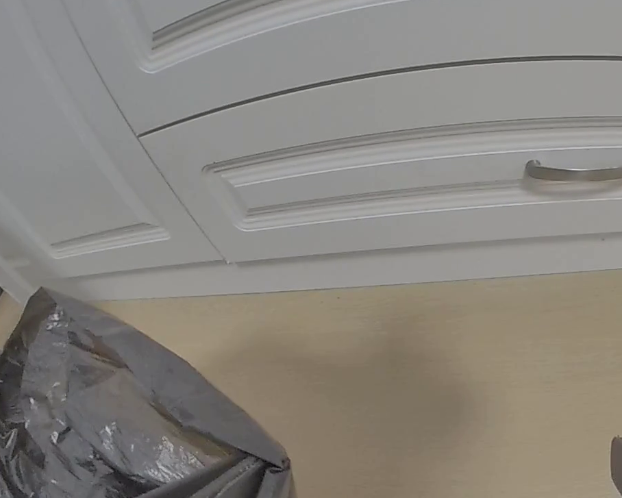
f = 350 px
(1) Along the viewing direction, how far away is pixel x=350, y=27 in cm?
Solution: 22.0 centimetres
(2) How far is pixel x=229, y=282 located from pixel x=599, y=354 in cm?
Solution: 46.6 centimetres
(3) Is pixel x=599, y=354 nearer the camera than pixel x=229, y=282, or is it the reverse?
Solution: pixel x=599, y=354
(4) which is nearer, pixel x=524, y=271 or pixel x=126, y=258
Solution: pixel x=524, y=271
(5) For this image, determine the depth of pixel x=505, y=220. Measure in cm.
Solution: 29.9 centimetres
(6) Estimate how far from the lens pixel x=346, y=290 is. Measure in cm.
Solution: 46.0 centimetres
